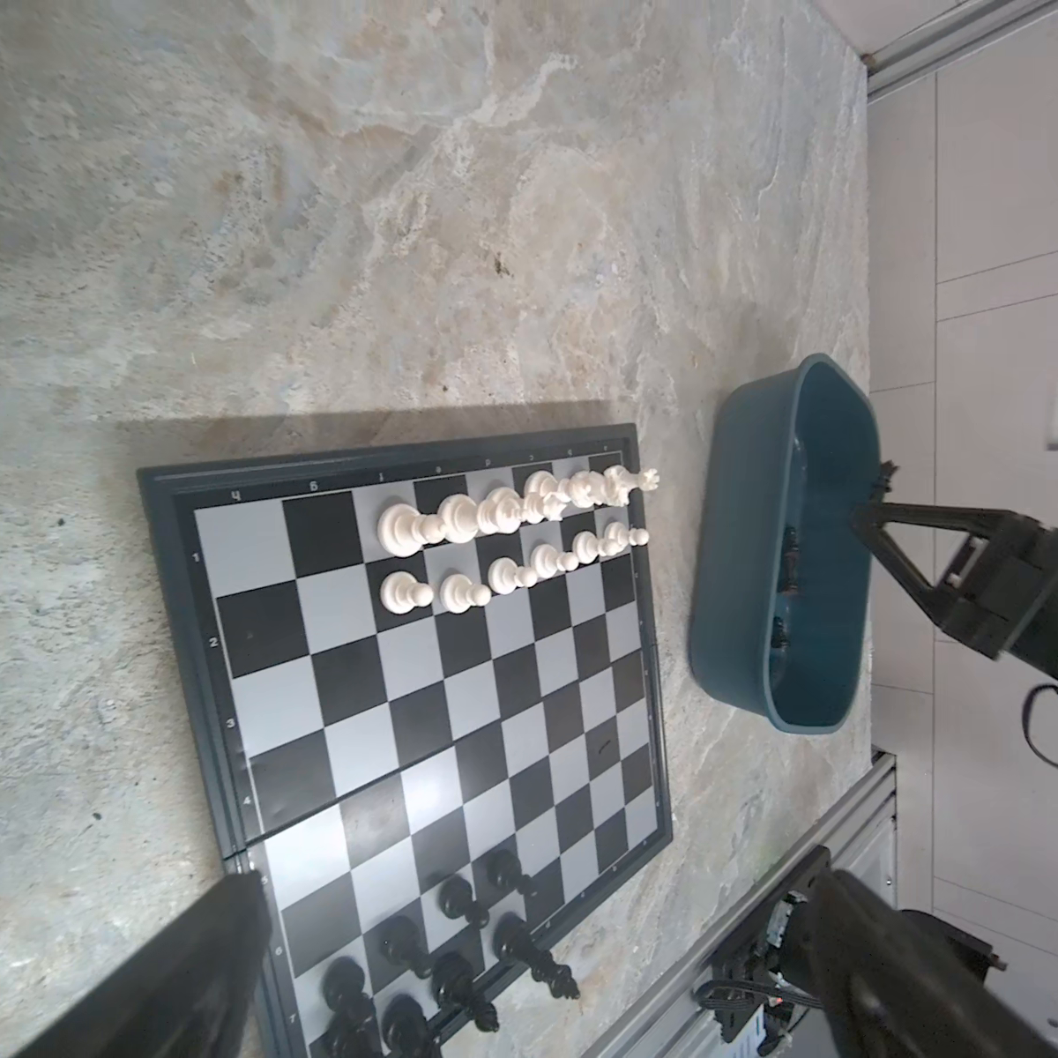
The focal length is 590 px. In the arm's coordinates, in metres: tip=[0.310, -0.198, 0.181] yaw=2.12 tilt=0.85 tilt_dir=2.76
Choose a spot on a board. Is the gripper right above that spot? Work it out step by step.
Board: at (411, 743)
Going straight down, the gripper lands at: (232, 722)
Offset right in the image ≈ 0.070 m
Offset up in the image ≈ -0.020 m
Image right, in the arm's axes = (cos(yaw), sin(yaw)) = (cos(2.12), sin(2.12)) = (-0.522, 0.853)
Image up, in the arm's axes = (-sin(yaw), cos(yaw)) = (-0.853, -0.522)
Move = offset right × image right + offset up × image up = 0.070 × (-0.522, 0.853) + (-0.020) × (-0.853, -0.522) = (-0.019, 0.070) m
New position = tip + move = (0.310, -0.198) + (-0.019, 0.070) = (0.291, -0.128) m
Length of the move = √((-0.019)² + 0.070²) = 0.073 m
Lined up (within 0.02 m)? 0.073 ≥ 0.02, so no
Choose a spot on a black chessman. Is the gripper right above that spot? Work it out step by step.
Black chessman: at (517, 949)
Going straight down, the gripper lands at: (232, 722)
Offset right in the image ≈ 0.123 m
Offset up in the image ≈ -0.120 m
Image right, in the arm's axes = (cos(yaw), sin(yaw)) = (cos(2.12), sin(2.12)) = (-0.522, 0.853)
Image up, in the arm's axes = (-sin(yaw), cos(yaw)) = (-0.853, -0.522)
Move = offset right × image right + offset up × image up = 0.123 × (-0.522, 0.853) + (-0.120) × (-0.853, -0.522) = (0.038, 0.168) m
New position = tip + move = (0.310, -0.198) + (0.038, 0.168) = (0.348, -0.030) m
Length of the move = √(0.038² + 0.168²) = 0.172 m
Lined up (within 0.02 m)? 0.172 ≥ 0.02, so no
